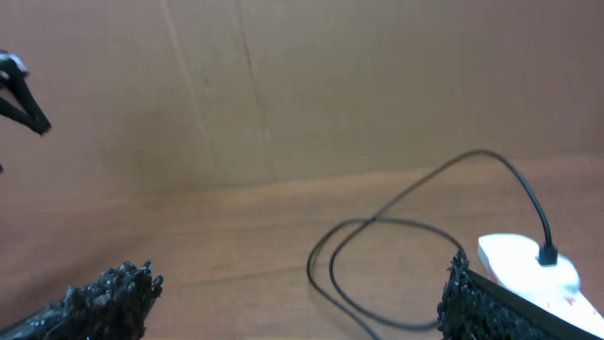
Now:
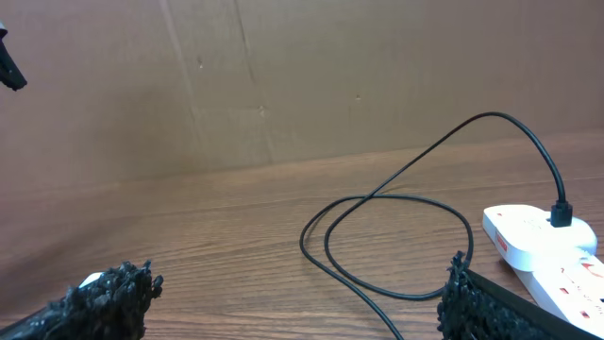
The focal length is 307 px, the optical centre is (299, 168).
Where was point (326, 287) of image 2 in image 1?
[332, 315]
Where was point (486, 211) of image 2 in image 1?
[480, 240]
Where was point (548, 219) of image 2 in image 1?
[536, 257]
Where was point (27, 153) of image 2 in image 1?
[37, 169]
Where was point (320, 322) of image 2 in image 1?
out of view
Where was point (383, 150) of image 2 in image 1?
[384, 170]
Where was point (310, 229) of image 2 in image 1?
[315, 254]
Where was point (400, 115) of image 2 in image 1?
[400, 137]
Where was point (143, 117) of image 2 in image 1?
[151, 136]
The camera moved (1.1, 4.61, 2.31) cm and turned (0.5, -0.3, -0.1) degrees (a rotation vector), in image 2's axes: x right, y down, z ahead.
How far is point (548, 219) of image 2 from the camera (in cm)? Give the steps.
Same point in image 1: (536, 257)
Lens distortion: small
With the camera's turn undone = (536, 257) rotated by (-0.5, 0.3, 0.1) degrees = (539, 261)
Shift in y = 261 − 219 = 42 px
Pixels from centre = 261 − 168 = 93 px
Depth = (focal length × move down − pixels from centre × move ahead) ÷ shift = (307 × 4.61 − 93 × 2.31) ÷ 42 = (1415.27 − 214.83) ÷ 42 = 1200.44 ÷ 42 = 28.6 cm
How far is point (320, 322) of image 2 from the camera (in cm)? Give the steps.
Same point in image 1: out of view, so can't triangulate
Depth ≈ 29.5 cm
